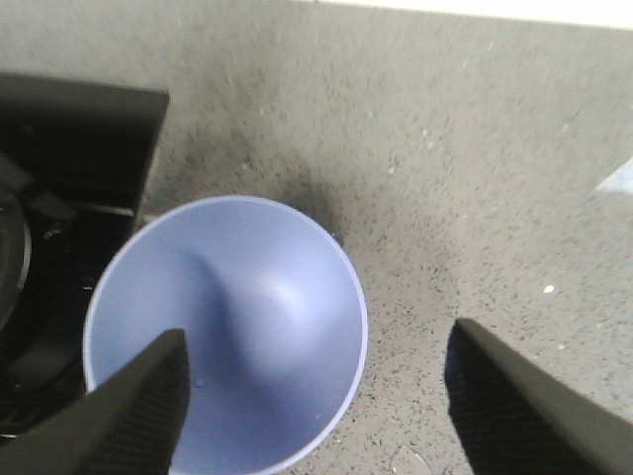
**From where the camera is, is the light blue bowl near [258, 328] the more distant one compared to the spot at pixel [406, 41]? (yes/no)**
No.

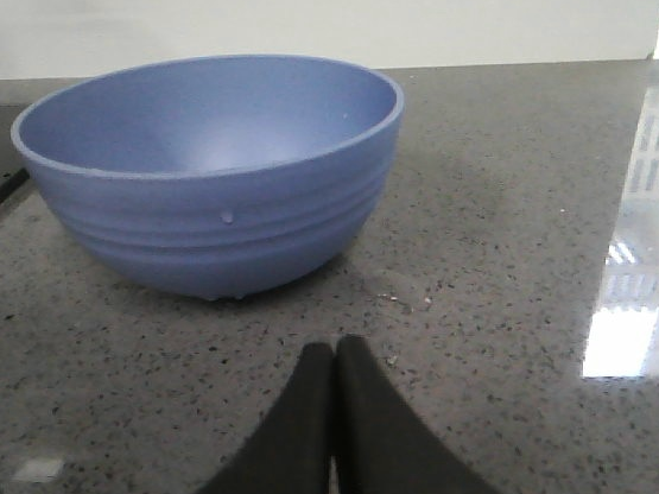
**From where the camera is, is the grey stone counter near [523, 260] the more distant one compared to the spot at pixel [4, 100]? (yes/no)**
No.

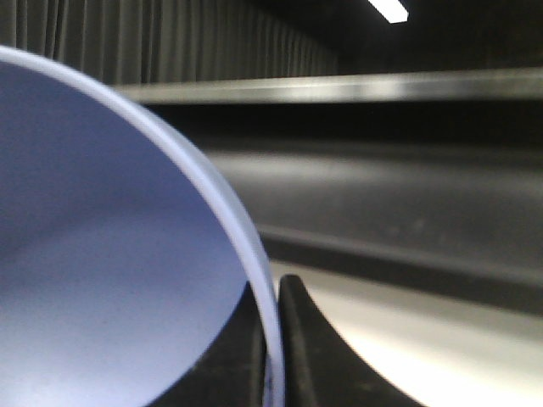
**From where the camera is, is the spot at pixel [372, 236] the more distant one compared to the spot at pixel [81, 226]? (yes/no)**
Yes.

